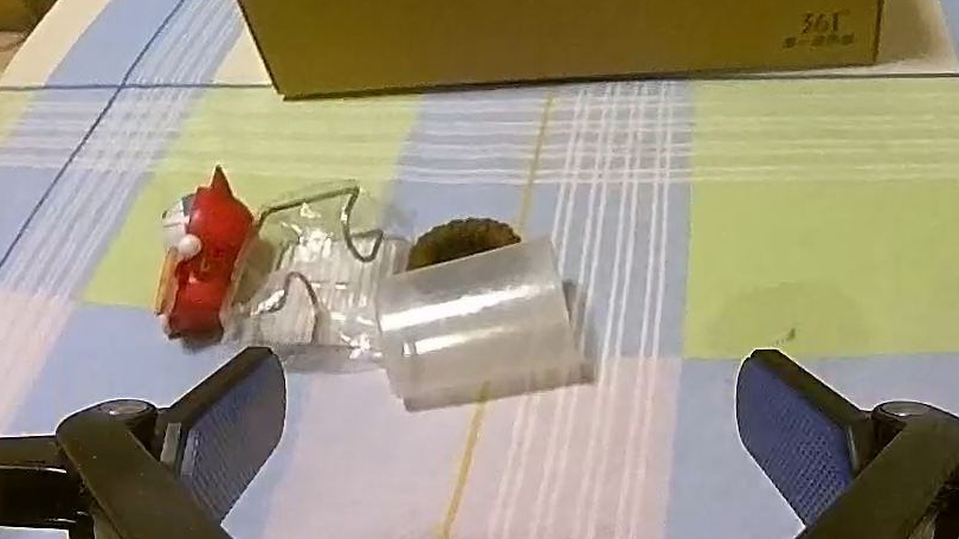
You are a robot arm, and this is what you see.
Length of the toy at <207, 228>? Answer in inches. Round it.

3 inches

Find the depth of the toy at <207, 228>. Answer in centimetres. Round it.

37 centimetres

